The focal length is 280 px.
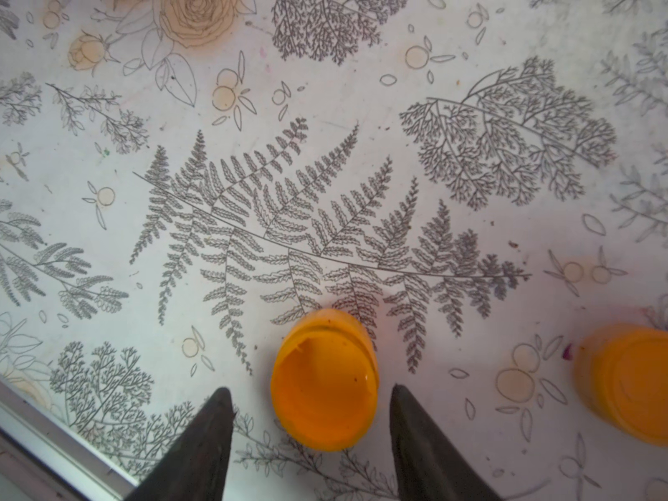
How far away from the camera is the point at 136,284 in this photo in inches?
4.42

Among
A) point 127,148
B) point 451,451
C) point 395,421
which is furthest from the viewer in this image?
point 127,148

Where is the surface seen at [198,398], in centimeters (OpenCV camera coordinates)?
(-5.6, 5.6, 11.1)

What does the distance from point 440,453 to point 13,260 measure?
6.85 inches

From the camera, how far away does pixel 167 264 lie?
113 mm

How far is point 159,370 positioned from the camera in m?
0.111

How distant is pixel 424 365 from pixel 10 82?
8.44 inches

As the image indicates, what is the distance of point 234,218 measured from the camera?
11.6 cm

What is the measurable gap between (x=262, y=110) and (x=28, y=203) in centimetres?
11.0

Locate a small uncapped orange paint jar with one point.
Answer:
(325,368)

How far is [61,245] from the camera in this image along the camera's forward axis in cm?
11.1

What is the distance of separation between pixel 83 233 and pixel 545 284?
0.637 ft

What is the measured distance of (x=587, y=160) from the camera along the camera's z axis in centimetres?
12.5

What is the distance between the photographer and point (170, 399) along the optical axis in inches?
4.36

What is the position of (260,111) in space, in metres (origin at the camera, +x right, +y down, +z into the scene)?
(-0.032, -0.056, 0.118)

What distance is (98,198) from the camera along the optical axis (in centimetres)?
11.3

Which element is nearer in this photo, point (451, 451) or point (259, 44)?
point (451, 451)
